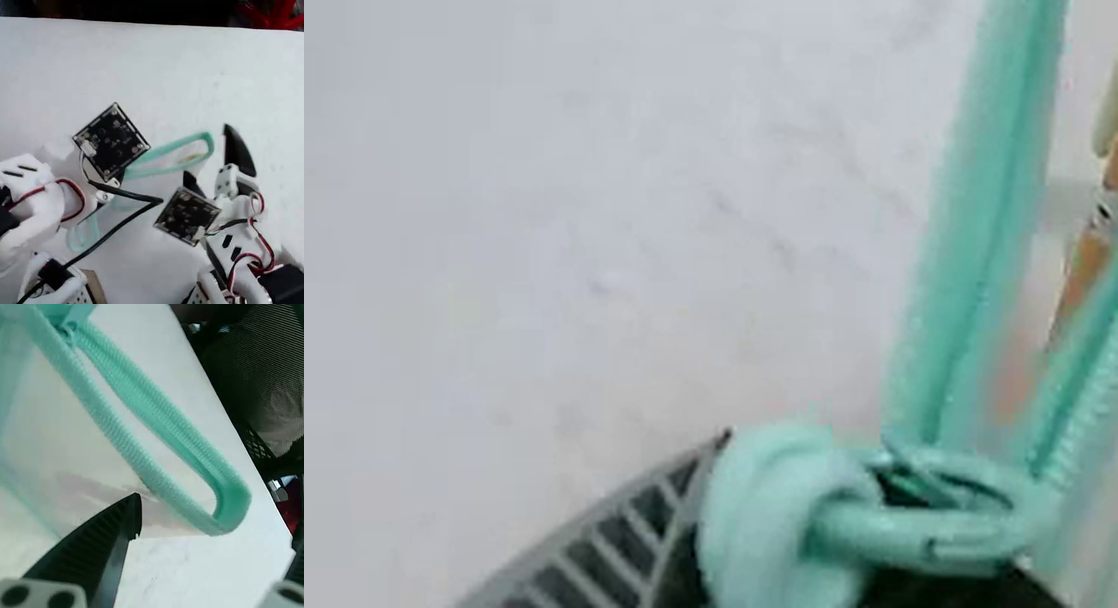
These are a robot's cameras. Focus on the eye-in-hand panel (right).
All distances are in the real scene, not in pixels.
Distance from point (365, 238) to point (384, 267)?
=> ~14 mm
Seen from the camera, which is farther off, point (665, 598) or point (365, 238)?
=> It would be point (365, 238).
What is the distance between the camera and point (384, 267)?
=> 436 mm.
Which one is more distant from the lens: point (713, 319) or point (417, 58)?
=> The farther one is point (417, 58).
Say the depth of point (323, 42).
=> About 479 mm.
